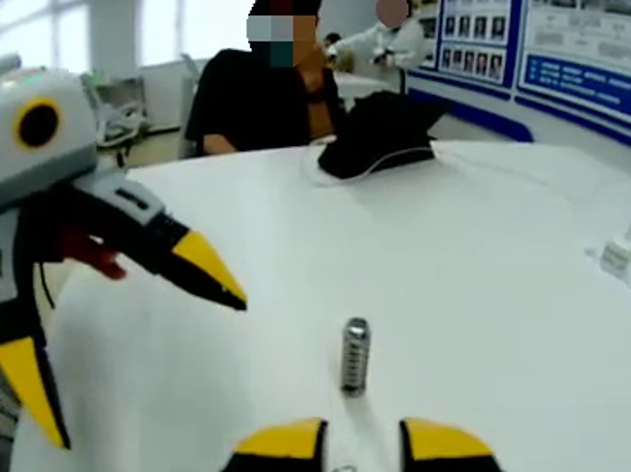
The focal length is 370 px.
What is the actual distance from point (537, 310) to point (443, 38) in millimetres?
3569

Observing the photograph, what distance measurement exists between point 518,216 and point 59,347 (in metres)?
0.54

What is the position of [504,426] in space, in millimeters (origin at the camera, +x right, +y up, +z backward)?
(112, -117, -177)

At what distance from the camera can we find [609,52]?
1429 mm

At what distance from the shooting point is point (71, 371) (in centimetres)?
21.7

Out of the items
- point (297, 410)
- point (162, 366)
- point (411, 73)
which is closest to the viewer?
point (297, 410)

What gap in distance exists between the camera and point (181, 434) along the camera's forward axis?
0.18 meters

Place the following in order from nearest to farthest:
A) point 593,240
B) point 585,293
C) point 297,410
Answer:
point 297,410
point 585,293
point 593,240

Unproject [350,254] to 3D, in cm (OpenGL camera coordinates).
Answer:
(3.5, -1.8, -35.6)

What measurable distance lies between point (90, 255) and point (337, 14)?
15.535 feet

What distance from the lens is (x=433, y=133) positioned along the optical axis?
11.760ft

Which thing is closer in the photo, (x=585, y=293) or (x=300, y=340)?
(x=300, y=340)

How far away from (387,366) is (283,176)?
1.252 ft

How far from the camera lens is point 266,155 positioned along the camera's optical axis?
653 mm

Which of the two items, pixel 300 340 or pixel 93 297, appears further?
pixel 93 297

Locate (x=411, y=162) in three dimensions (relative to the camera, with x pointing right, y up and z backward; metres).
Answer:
(0.168, 0.132, -0.620)

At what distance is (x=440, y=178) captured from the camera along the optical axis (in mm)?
554

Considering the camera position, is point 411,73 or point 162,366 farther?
point 411,73

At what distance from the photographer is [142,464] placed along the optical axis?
0.16m

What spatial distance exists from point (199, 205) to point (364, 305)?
28.0 cm

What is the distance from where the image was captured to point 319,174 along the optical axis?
1.841 feet

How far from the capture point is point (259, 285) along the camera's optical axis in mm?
315

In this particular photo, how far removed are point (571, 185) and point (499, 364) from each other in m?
0.53
